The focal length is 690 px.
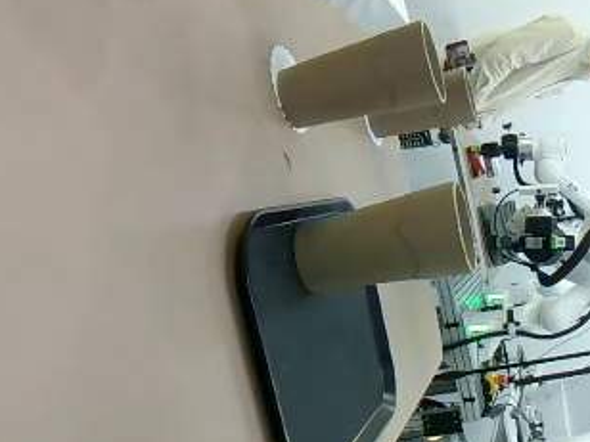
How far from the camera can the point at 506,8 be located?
340.4cm

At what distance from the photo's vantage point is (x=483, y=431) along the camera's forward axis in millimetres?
2355

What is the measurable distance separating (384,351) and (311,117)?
0.31m

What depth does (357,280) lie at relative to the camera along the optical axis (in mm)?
630

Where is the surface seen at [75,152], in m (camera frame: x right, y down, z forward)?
(-0.123, -0.040, 0.379)

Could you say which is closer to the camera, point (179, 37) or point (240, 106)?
point (179, 37)

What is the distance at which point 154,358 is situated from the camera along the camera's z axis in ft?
1.32

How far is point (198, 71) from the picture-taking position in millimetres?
551

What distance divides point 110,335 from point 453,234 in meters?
0.32

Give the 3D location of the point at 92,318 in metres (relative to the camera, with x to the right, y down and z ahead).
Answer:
(-0.109, 0.050, 0.359)

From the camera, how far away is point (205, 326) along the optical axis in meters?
0.47

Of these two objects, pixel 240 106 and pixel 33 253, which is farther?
pixel 240 106

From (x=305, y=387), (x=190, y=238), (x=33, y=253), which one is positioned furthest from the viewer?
(x=305, y=387)

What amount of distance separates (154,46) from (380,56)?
0.812 feet

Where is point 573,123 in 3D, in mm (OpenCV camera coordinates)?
(1420, -527, 3363)

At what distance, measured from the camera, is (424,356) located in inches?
43.65

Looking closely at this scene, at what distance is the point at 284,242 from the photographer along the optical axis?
0.62m

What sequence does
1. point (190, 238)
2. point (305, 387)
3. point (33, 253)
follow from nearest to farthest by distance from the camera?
1. point (33, 253)
2. point (190, 238)
3. point (305, 387)

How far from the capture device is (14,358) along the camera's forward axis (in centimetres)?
29.7

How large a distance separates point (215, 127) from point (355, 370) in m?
0.32

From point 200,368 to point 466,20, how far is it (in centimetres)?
338.2

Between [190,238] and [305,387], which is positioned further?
[305,387]

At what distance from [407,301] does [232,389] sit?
0.64 meters
